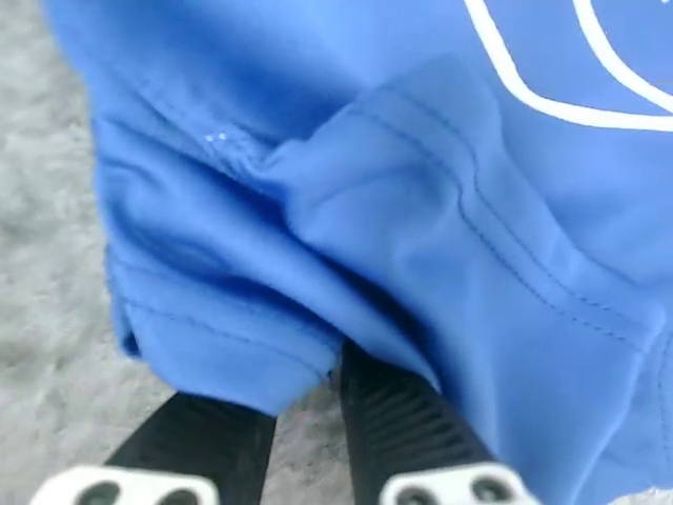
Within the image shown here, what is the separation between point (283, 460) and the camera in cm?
13.1

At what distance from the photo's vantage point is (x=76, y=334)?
10.4 centimetres

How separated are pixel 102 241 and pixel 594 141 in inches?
4.43

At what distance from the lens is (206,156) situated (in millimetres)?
95

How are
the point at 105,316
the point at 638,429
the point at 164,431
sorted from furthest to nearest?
1. the point at 638,429
2. the point at 105,316
3. the point at 164,431

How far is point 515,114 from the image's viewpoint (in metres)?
0.111

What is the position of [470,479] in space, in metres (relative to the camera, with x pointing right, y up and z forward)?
(0.021, -0.035, 0.074)

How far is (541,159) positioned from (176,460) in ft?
0.328

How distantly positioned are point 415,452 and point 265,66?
0.078 m

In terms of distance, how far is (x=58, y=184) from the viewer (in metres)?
0.095

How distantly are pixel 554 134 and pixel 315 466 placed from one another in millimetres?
108

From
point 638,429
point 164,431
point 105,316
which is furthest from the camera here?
point 638,429

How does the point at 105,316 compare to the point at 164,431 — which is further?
the point at 105,316

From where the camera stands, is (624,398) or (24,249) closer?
(24,249)

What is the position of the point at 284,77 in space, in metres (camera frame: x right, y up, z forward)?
(-0.010, 0.035, 0.099)

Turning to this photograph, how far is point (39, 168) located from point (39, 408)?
0.053 metres

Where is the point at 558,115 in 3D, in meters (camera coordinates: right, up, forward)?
(0.052, 0.031, 0.111)

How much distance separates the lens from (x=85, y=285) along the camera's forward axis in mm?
102

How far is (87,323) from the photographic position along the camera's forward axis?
10.5cm

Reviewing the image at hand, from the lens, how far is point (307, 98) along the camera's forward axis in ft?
0.331

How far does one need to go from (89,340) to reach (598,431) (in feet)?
0.425

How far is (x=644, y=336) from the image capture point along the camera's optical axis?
124 mm
